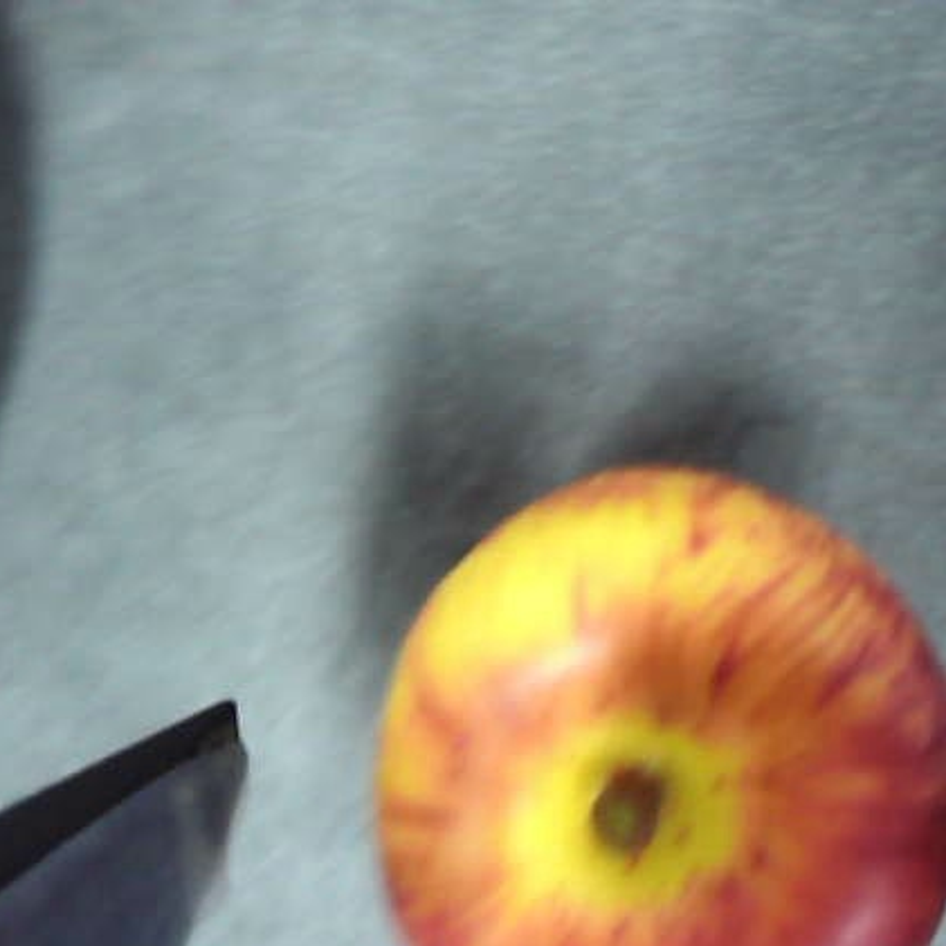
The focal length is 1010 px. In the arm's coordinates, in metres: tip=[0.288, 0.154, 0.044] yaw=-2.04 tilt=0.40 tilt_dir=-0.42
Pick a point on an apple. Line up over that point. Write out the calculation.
Apple: pixel (668, 776)
Where the gripper would land: (605, 731)
Error right in the picture ≈ 0.007 m
Error up in the picture ≈ 0.000 m
Picture right, in the arm's axes = (cos(yaw), sin(yaw)) = (cos(-2.04), sin(-2.04)) = (-0.452, -0.892)
Picture up, in the arm's axes = (-sin(yaw), cos(yaw)) = (0.892, -0.452)
Move = error right × picture right + error up × picture up = 0.007 × (-0.452, -0.892) + 0.000 × (0.892, -0.452) = (-0.003, -0.006) m
New position = tip + move = (0.288, 0.154) + (-0.003, -0.006) = (0.285, 0.148) m
Length of the move = √((-0.003)² + (-0.006)²) = 0.007 m
Lined up before moving (within 0.02 m)? 0.007 < 0.02, so yes
